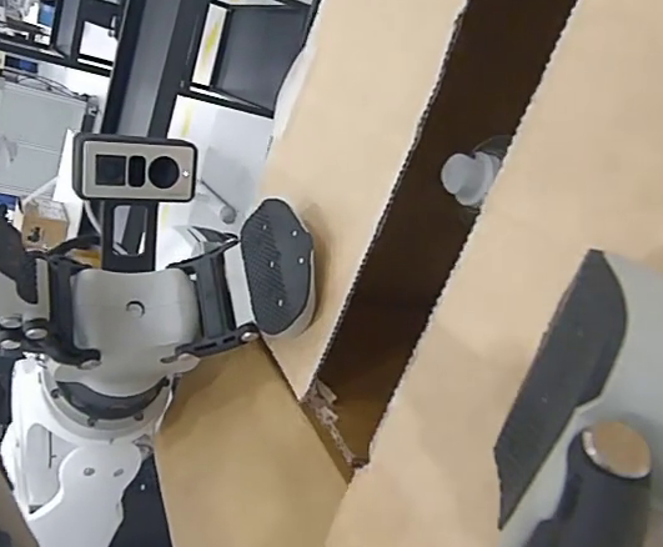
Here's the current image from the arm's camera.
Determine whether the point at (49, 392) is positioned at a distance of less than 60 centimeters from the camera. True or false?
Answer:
True
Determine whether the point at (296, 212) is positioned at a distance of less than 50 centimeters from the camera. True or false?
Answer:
True
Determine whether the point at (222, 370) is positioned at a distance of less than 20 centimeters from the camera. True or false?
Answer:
False
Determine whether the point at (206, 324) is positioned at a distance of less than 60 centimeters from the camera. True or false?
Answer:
True
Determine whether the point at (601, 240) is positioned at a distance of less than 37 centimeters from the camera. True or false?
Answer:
True
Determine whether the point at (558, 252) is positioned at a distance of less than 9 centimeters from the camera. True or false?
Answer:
False
